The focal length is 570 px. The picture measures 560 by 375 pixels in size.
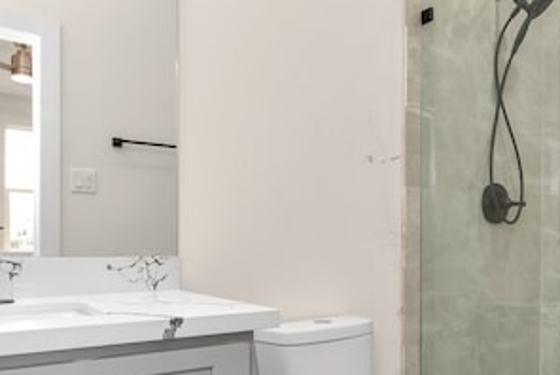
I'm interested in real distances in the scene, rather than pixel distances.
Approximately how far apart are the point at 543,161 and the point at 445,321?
769 mm

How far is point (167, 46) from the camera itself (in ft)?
5.29

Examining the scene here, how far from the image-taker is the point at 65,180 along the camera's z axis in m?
1.47

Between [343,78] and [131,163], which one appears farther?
[343,78]

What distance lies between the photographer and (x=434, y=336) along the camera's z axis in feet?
6.47

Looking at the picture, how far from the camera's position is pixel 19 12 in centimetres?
147

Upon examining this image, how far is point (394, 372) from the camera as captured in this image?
1.91 meters

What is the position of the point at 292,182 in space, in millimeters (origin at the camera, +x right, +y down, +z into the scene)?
(43, -9, 1767)

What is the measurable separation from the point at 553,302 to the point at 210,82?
1.57m

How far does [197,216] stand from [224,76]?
1.34ft

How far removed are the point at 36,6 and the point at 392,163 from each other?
1.14 metres

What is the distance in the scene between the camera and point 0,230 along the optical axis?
1374 millimetres

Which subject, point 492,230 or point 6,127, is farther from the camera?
point 492,230

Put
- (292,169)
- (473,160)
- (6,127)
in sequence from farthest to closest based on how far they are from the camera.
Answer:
(473,160)
(292,169)
(6,127)

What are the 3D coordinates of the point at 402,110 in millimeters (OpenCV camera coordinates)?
(436, -264, 2028)

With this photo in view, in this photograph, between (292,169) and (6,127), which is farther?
(292,169)

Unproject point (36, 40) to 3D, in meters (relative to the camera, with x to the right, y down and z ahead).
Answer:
(-0.58, -0.34, 1.49)

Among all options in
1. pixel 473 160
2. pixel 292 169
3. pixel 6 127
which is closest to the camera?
pixel 6 127

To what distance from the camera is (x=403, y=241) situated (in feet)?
6.49

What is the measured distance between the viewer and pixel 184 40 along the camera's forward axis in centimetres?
165

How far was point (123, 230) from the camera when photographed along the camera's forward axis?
1.50 m

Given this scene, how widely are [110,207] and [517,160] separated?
60.0 inches

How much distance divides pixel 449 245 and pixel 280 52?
903 millimetres
